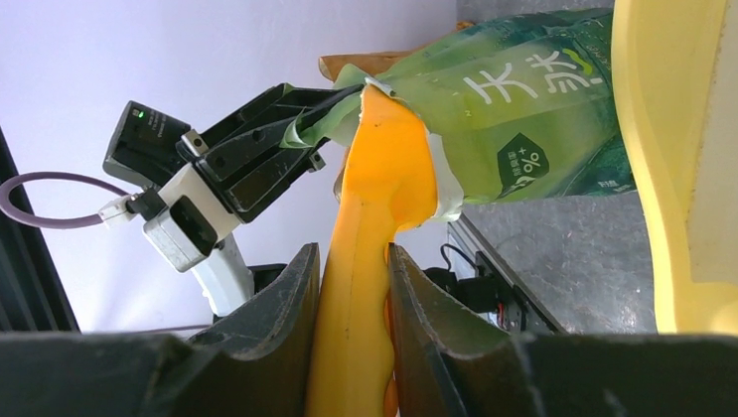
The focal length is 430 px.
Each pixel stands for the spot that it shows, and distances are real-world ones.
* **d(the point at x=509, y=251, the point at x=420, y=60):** 51.9 cm
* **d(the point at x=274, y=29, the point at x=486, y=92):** 73.9 cm
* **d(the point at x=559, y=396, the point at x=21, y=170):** 111.6 cm
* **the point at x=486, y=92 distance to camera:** 20.6 cm
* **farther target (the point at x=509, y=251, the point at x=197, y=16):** The point at x=197, y=16
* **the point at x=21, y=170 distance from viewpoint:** 86.4 cm
